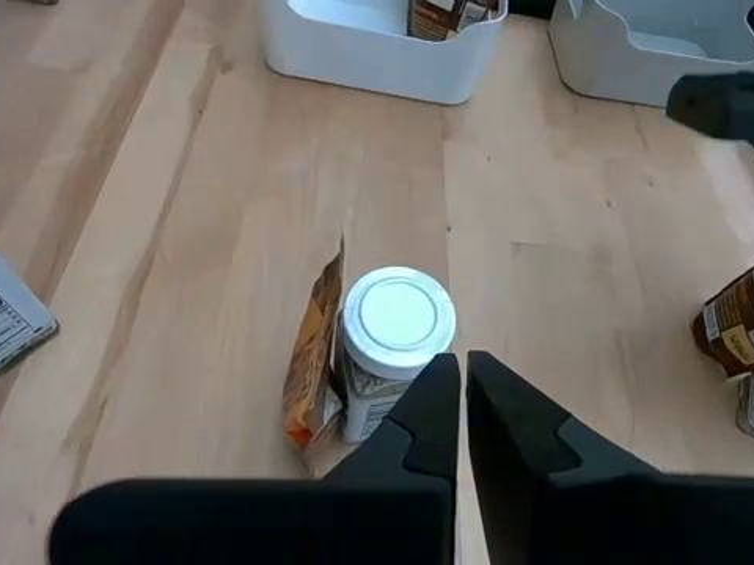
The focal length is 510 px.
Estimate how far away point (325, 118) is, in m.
0.40
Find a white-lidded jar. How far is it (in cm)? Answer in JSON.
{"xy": [399, 316], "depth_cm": 19.6}
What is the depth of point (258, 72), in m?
0.42
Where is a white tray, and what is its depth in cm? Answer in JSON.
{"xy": [340, 41], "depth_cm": 39.3}
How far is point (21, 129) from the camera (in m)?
0.35
